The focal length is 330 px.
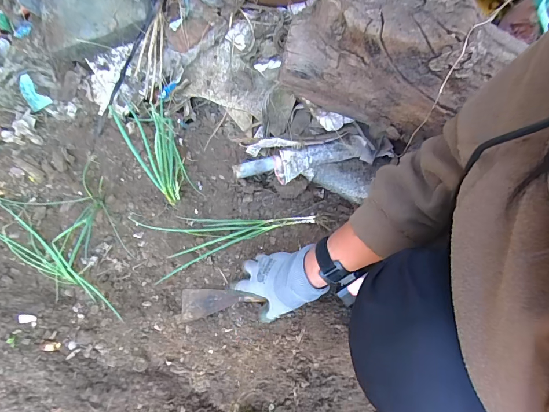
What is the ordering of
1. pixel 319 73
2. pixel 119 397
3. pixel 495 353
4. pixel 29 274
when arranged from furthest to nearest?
pixel 29 274
pixel 119 397
pixel 319 73
pixel 495 353

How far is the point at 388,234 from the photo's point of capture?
1.322ft

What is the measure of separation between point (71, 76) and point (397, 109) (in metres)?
0.68

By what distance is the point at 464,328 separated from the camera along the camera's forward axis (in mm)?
210

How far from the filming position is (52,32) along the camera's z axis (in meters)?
0.68

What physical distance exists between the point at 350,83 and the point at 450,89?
11.6cm

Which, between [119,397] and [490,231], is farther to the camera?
[119,397]

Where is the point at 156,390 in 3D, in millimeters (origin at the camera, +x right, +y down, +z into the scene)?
(-204, 320, 579)

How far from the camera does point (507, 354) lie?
0.614 feet

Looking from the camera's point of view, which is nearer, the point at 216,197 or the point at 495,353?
the point at 495,353

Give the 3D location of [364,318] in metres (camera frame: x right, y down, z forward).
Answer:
(0.070, 0.087, 0.258)

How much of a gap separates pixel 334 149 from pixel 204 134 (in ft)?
0.95

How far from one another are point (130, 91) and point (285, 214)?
0.41 metres

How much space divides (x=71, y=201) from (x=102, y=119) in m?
0.19

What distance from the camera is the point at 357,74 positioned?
1.365ft

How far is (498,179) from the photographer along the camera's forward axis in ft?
0.73

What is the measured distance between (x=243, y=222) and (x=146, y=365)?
306 millimetres

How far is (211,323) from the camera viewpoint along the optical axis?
604 millimetres

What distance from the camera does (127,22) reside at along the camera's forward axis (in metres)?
0.62

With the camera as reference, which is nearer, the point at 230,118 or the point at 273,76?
the point at 273,76

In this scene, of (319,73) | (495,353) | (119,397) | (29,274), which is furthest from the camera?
(29,274)

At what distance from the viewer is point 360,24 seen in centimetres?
36.7

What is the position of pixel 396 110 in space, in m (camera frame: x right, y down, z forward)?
(0.159, -0.125, 0.438)
